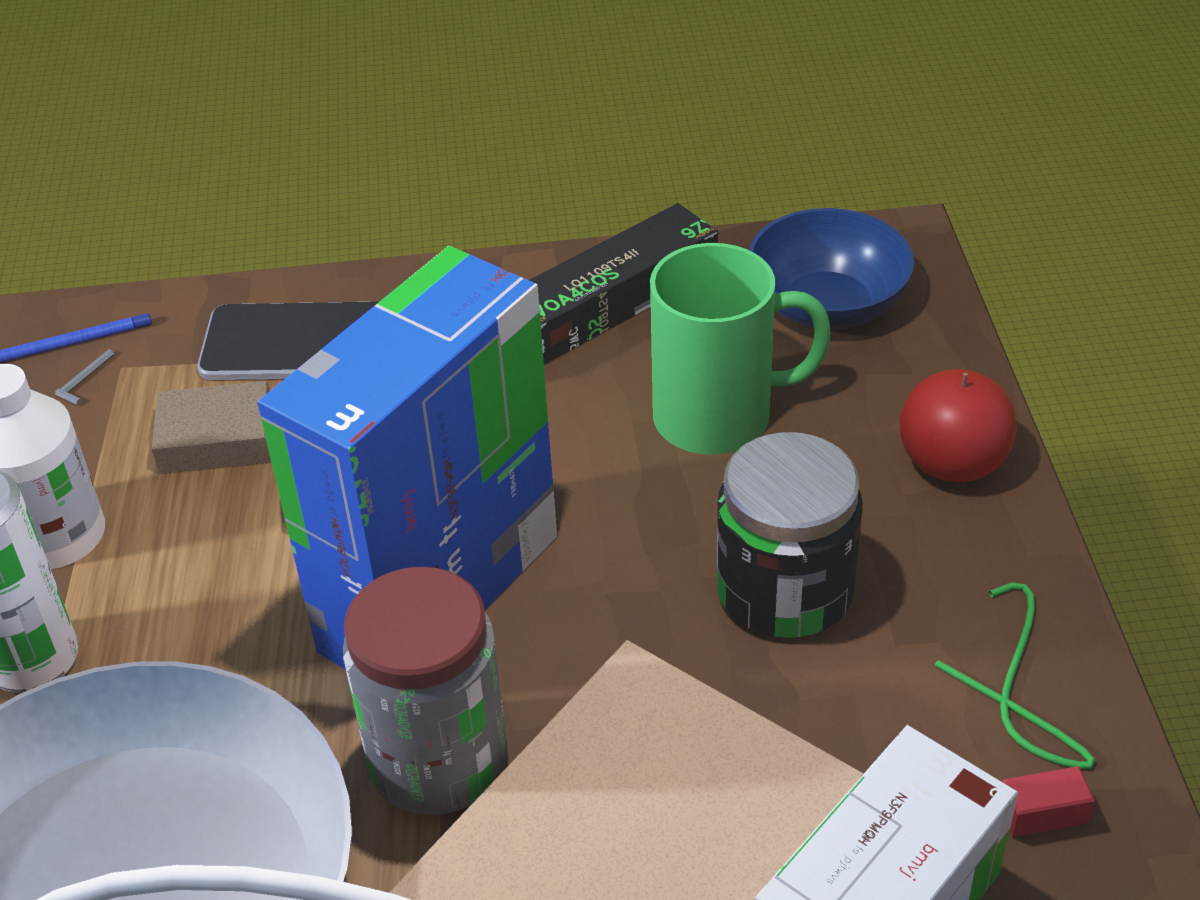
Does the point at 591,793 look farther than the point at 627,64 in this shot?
No

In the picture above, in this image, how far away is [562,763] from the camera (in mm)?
910

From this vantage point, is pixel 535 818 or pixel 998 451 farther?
pixel 998 451

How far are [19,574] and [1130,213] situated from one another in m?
1.963

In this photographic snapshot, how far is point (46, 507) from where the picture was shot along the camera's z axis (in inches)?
40.24

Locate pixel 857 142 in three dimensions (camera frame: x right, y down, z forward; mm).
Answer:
(393, -469, 2671)

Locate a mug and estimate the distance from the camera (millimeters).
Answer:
(723,355), 1048 millimeters

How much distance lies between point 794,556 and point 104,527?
43.2 cm

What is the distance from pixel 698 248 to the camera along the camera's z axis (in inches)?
42.54

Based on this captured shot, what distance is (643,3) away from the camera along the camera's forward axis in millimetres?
2983

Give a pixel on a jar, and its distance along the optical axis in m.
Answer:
(788,534), 0.935 m

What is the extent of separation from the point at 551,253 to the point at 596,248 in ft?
0.214

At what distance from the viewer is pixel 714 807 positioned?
2.913 ft

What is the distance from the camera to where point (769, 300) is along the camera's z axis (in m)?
1.043

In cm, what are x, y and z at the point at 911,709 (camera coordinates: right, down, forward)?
(17.1, 14.2, 95.9)

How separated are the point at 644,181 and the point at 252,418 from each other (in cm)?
158.3

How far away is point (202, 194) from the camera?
8.648 ft

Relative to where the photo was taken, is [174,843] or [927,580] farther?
[927,580]

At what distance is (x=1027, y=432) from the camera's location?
1.109 m
